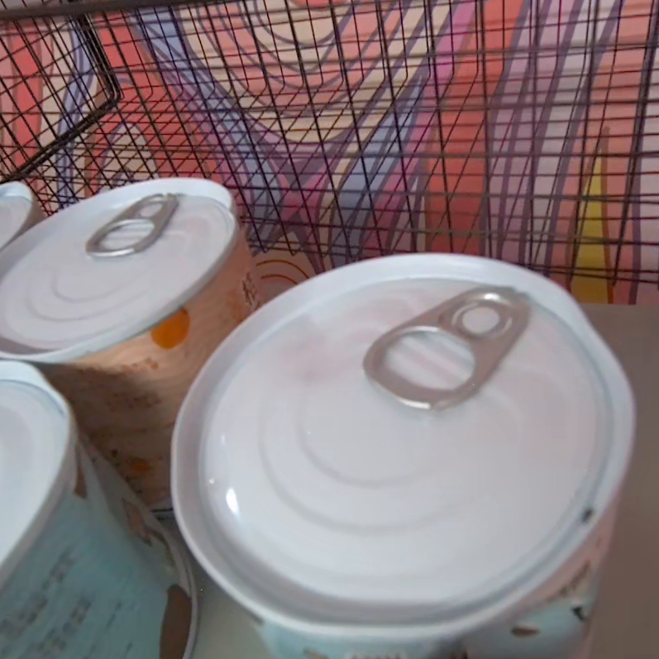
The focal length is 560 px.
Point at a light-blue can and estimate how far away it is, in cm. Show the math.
Location: (409, 489)
Opposite edges: (259, 629), (611, 352)
Span in pixels = √((611 − 259)² + (629 − 352)²) = 448 px
Physical span ≈ 6.6 cm
Distance from the camera = focal length × physical span ÷ span in pixels = 560 × 6.6 ÷ 448 = 8.2 cm
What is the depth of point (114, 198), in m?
0.17
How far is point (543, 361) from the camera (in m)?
0.09
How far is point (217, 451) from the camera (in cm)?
9.2
